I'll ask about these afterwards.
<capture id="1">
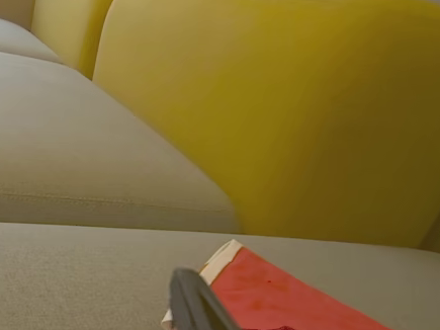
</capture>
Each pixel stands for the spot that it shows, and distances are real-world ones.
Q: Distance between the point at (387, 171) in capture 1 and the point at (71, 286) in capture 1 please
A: 609 mm
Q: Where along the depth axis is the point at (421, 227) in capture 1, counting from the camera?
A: 939 mm
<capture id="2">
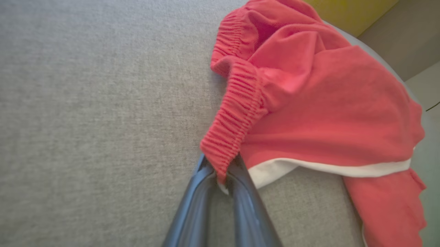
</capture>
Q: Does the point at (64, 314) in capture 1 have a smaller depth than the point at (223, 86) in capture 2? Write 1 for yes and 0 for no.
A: 0
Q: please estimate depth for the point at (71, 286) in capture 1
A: 362 mm
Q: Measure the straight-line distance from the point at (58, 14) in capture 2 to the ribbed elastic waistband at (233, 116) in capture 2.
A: 124 mm
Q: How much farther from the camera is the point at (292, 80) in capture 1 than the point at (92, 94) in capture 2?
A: 765 mm
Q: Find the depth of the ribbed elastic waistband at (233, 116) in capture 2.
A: 87 mm
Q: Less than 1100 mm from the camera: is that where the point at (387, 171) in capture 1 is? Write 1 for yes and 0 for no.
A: 1
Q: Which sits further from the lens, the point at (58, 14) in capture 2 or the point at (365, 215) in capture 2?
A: the point at (365, 215) in capture 2
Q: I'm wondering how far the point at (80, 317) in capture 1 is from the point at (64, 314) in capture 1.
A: 12 mm
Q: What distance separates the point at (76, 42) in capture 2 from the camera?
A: 92 mm
